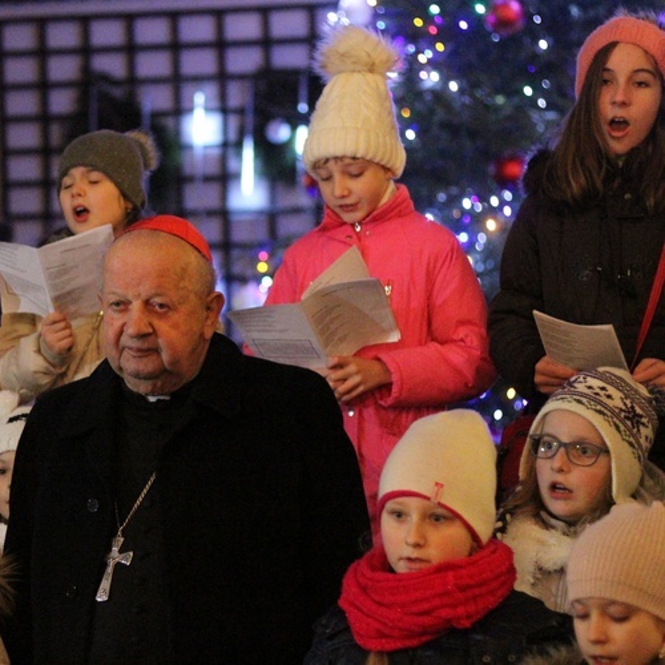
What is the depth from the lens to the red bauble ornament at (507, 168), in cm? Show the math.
Edge pixels: (493, 168), (525, 168)
Actual size across the view ~ 12.5 cm
Size in the image = 525 - 493 = 32 px
Focal length ~ 2690 px
Depth = focal length * actual size / size in the image = 2690 * 12.5 / 32 = 1050.8 cm
